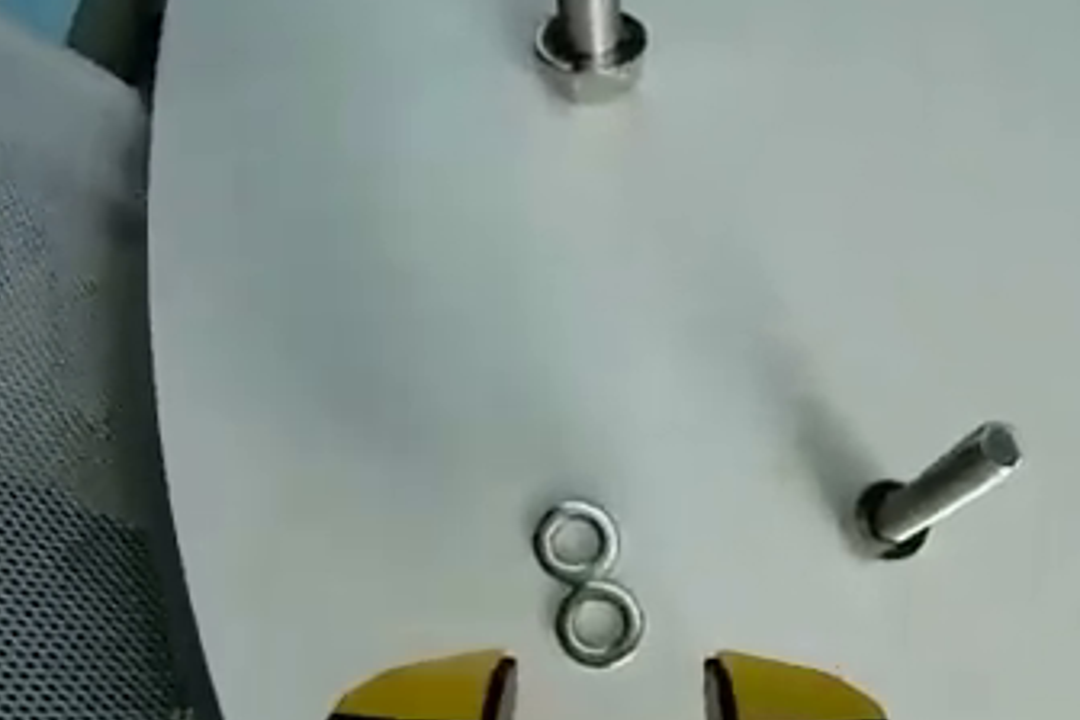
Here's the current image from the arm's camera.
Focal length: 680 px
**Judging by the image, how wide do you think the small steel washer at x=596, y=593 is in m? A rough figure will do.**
0.02 m

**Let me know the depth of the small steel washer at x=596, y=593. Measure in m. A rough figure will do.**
0.15 m

